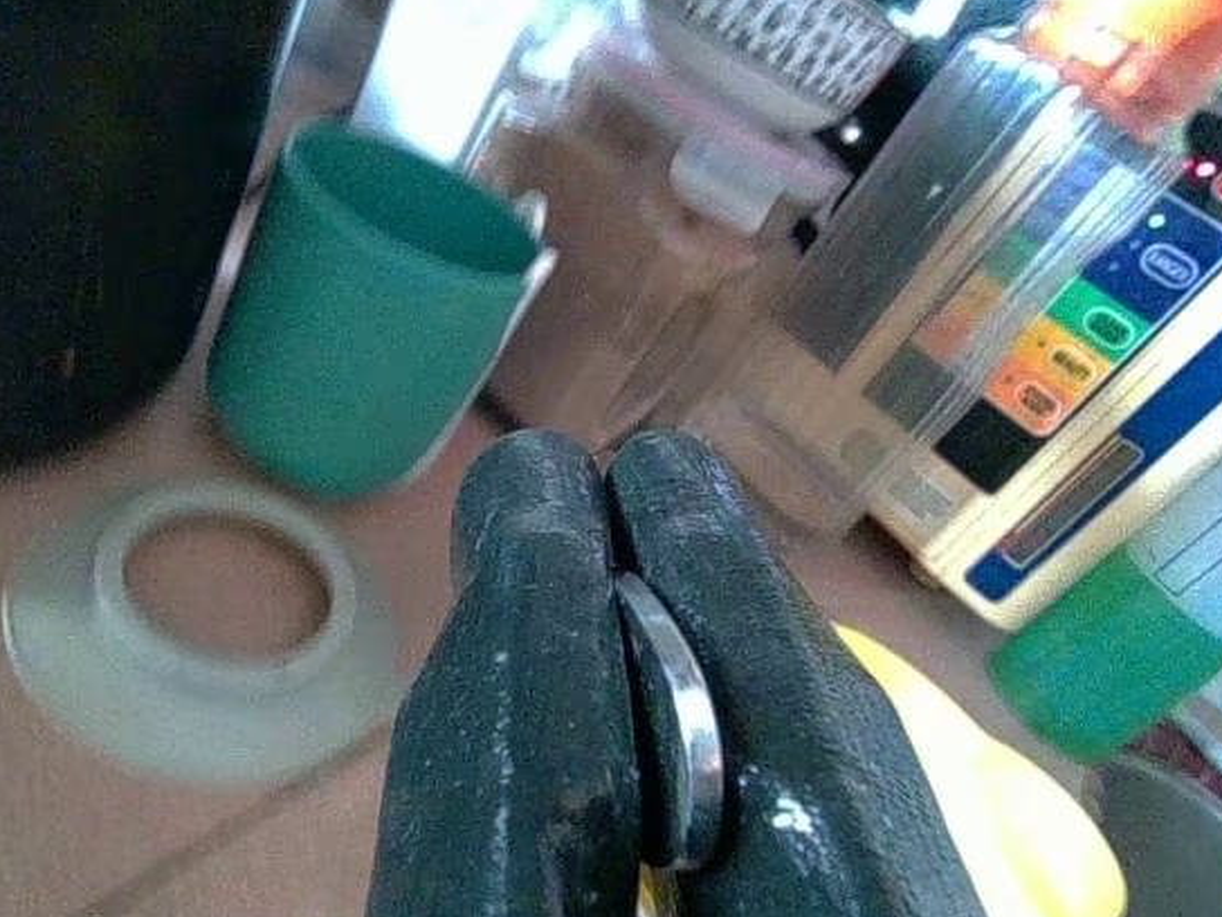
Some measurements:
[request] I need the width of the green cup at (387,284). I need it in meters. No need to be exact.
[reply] 0.07 meters
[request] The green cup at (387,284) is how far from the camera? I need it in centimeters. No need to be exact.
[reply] 23 centimeters
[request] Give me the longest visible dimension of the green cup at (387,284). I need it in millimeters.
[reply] 106 millimeters
